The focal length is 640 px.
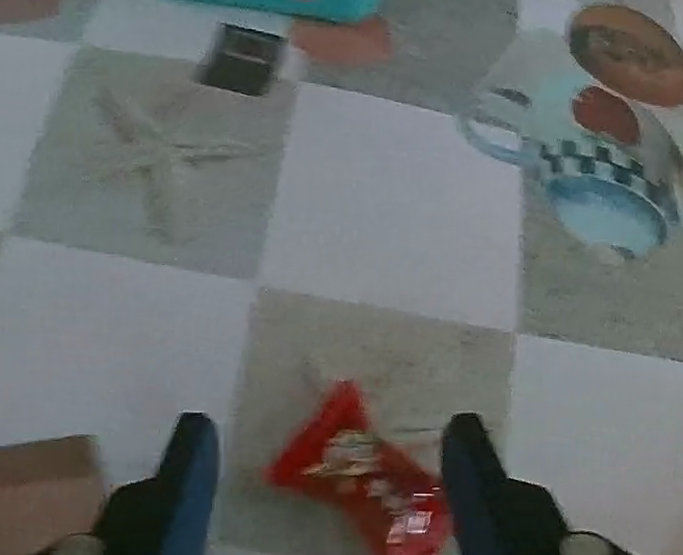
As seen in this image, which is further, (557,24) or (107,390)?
(557,24)

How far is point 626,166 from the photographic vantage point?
0.184m

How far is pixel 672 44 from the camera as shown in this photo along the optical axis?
0.676 ft

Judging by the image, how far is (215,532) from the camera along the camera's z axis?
0.133 metres

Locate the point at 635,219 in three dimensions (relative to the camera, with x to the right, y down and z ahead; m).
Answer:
(0.089, -0.017, 0.178)

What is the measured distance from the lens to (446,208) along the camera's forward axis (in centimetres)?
16.8

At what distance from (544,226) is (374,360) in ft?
0.205

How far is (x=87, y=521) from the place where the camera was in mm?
128

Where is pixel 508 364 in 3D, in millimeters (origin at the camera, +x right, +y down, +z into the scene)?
(42, 22, 157)

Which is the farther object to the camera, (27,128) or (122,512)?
(27,128)

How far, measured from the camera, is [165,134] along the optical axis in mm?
161

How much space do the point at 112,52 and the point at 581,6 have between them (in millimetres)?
160

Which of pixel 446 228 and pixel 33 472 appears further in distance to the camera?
pixel 446 228

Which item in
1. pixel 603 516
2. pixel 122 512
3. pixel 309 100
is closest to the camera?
pixel 122 512

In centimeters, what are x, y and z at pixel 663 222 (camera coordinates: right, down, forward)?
(10.0, -1.7, 18.0)

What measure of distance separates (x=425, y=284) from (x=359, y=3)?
84 mm

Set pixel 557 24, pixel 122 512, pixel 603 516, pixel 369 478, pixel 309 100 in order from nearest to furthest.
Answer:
pixel 122 512
pixel 369 478
pixel 603 516
pixel 309 100
pixel 557 24

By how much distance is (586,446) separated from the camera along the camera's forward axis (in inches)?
6.04

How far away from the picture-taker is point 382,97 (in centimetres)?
17.7

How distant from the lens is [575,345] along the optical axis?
162 mm

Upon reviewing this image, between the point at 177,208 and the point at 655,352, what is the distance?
0.448 ft

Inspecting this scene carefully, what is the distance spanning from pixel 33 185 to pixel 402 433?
0.367 feet

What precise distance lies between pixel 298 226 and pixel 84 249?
0.054 meters
